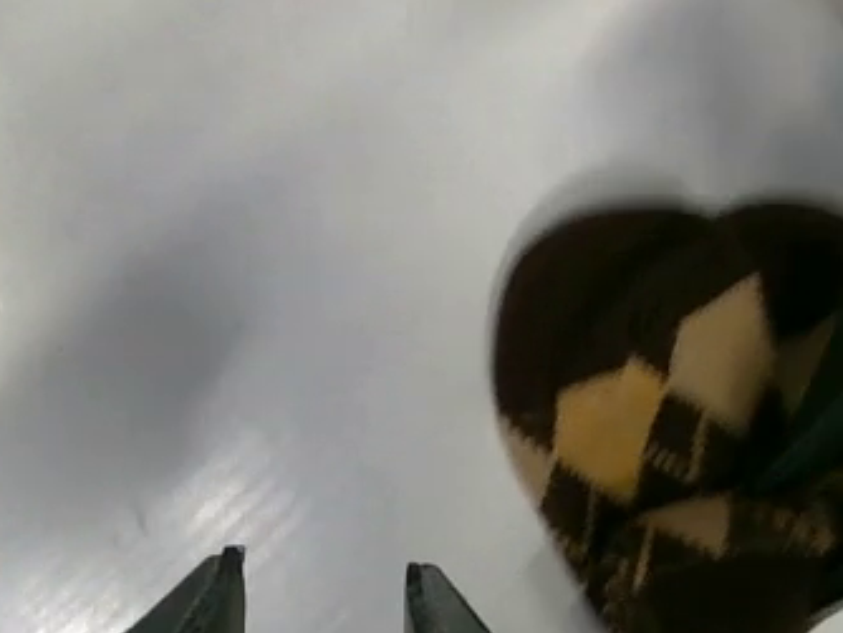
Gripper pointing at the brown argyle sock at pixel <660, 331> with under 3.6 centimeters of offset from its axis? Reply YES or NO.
NO
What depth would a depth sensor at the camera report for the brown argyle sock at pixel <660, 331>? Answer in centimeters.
approx. 24.5 centimeters
